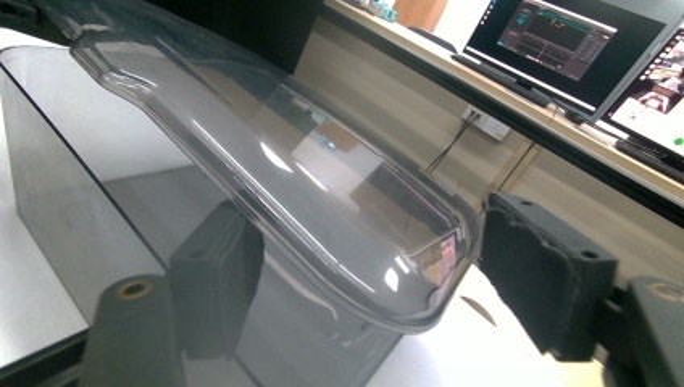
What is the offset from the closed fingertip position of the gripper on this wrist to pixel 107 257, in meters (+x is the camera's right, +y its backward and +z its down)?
(-0.101, -0.025, 0.019)

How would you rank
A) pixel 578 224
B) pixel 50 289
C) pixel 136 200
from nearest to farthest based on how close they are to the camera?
pixel 50 289 → pixel 136 200 → pixel 578 224

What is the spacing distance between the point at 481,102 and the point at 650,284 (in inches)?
37.76

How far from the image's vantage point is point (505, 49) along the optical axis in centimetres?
149.7

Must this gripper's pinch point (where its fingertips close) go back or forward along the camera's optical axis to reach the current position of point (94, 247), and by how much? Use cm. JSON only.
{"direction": "forward", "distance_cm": 3.5}

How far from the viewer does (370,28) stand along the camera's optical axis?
3.582 feet

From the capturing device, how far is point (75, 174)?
0.460 ft

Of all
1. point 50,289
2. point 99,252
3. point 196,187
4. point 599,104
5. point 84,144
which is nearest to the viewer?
point 99,252

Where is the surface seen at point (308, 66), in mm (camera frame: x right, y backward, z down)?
(-152, -1644, -592)

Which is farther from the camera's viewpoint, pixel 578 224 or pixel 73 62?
pixel 578 224

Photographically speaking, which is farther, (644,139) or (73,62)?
(644,139)

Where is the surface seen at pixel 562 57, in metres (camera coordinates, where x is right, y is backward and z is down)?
(0.878, -1.382, -0.539)

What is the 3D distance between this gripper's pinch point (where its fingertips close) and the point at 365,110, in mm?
1479

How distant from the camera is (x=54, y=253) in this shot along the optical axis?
188 mm

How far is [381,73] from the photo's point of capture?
1.456m

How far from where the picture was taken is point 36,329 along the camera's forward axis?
0.556 feet

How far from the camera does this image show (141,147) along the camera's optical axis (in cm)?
27.3

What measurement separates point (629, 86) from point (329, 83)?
1.162 m

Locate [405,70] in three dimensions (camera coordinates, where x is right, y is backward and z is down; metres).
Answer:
(0.257, -1.395, -0.490)

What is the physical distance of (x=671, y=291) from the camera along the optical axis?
0.212 feet

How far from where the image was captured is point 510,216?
9.2cm

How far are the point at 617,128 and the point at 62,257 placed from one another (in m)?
1.677

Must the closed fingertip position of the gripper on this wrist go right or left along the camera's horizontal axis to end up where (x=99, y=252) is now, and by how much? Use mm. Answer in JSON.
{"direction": "left", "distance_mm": 108}

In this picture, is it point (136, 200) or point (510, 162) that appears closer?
point (136, 200)

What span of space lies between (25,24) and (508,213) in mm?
209

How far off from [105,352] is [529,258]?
86 millimetres
